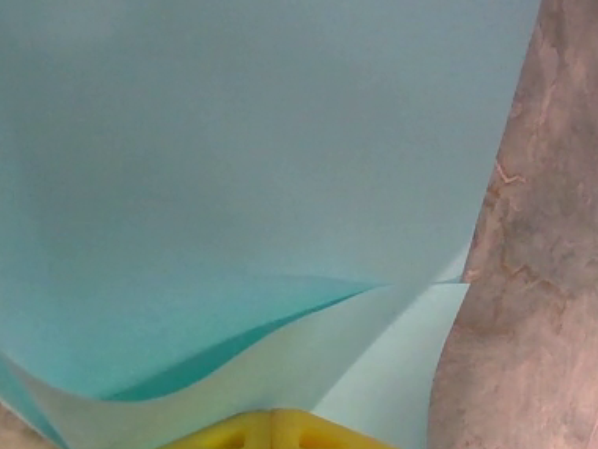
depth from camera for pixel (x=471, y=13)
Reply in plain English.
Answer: Pixel (x=471, y=13) sits about 10.8 centimeters away.
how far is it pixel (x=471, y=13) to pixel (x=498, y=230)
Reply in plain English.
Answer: It's about 5.3 centimeters.
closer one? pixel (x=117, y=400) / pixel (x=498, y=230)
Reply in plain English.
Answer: Closer: pixel (x=117, y=400)
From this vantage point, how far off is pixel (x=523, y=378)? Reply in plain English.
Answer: Estimated at 18.4 centimeters.
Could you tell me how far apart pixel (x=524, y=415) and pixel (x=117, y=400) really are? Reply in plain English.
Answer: Close to 15.7 centimeters.
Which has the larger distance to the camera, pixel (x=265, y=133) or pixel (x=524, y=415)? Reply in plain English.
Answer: That's pixel (x=524, y=415).
